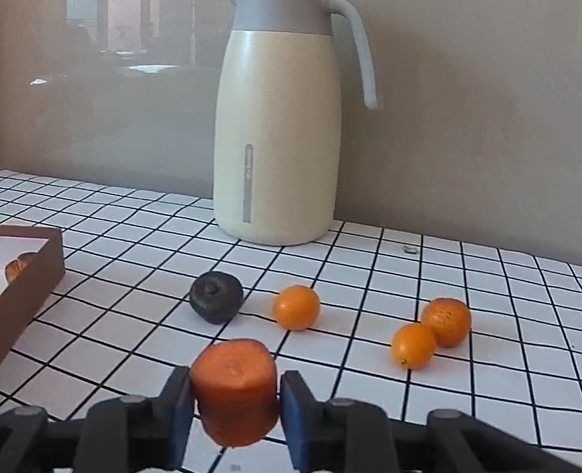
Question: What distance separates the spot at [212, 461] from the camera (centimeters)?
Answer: Looks like 23.8 centimeters.

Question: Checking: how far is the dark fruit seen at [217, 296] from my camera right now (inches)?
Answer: 14.2 inches.

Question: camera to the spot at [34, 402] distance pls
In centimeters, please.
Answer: I'd say 25.8 centimeters.

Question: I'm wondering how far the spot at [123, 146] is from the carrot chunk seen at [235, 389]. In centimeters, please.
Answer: About 60.0 centimeters.

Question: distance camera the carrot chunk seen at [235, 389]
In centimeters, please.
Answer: 12.8 centimeters.

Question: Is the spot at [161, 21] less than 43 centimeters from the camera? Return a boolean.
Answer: False

